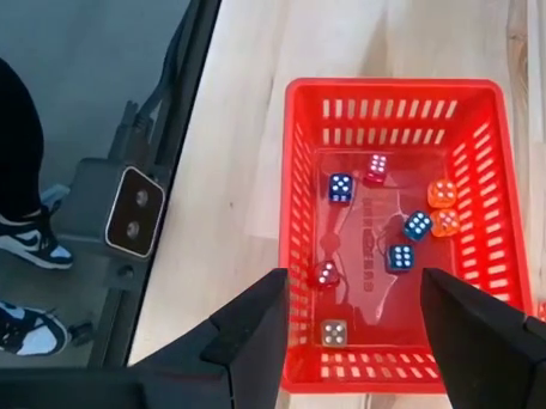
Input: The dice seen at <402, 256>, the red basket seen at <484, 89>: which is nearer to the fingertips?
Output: dice
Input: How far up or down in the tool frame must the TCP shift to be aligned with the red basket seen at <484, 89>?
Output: up: 4.6 cm
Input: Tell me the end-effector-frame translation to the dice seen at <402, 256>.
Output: right: 3.5 cm; down: 4.7 cm; forward: 10.9 cm
